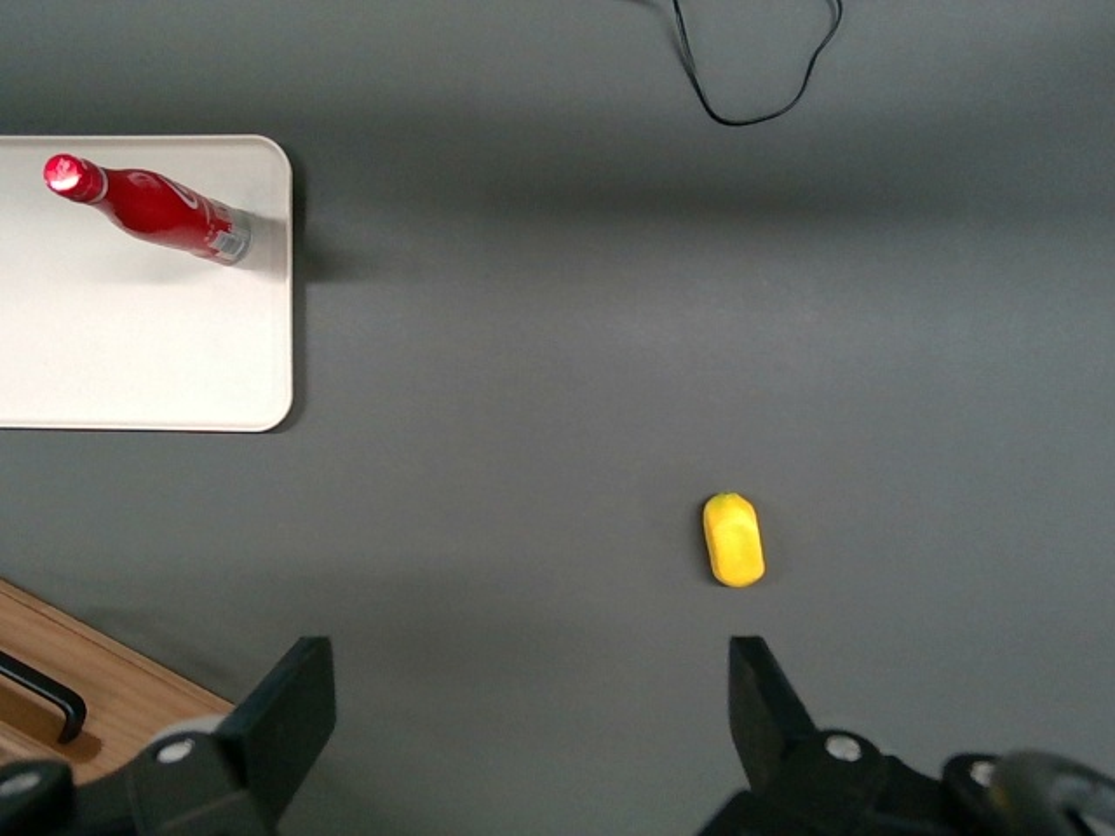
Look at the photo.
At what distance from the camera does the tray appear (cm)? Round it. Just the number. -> 62
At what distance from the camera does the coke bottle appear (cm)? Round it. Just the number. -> 48
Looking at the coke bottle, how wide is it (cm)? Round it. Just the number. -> 5
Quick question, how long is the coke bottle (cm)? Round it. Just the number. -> 17
